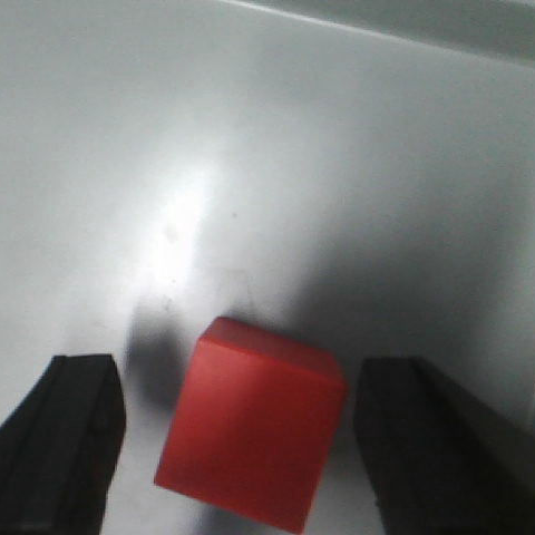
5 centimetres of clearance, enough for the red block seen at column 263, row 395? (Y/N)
Y
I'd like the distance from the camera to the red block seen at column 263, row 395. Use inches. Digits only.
4.9
